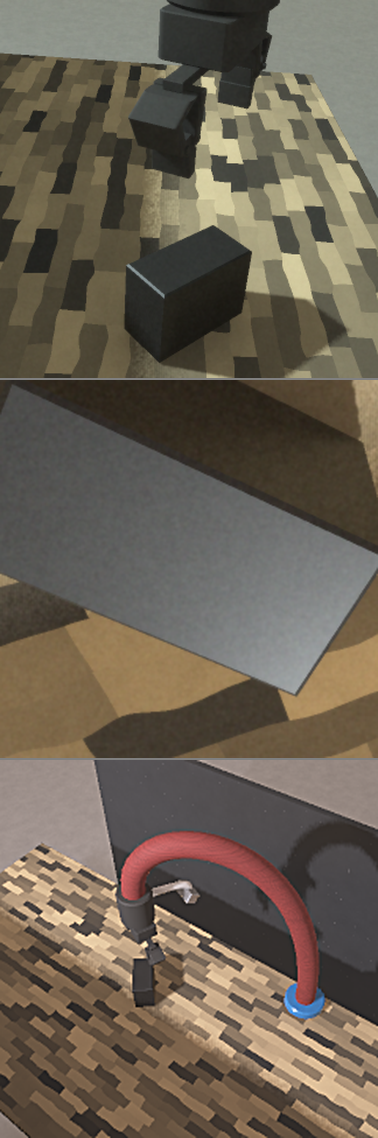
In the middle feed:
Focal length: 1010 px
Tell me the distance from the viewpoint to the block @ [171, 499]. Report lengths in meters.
Roughly 0.225 meters.
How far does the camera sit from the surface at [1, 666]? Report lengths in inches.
Roughly 13.1 inches.
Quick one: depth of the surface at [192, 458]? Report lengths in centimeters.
Roughly 22.1 centimeters.
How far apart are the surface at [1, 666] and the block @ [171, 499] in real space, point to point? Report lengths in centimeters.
Roughly 13.1 centimeters.
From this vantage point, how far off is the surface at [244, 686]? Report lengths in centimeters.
Roughly 33.3 centimeters.
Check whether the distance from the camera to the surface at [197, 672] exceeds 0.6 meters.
No.
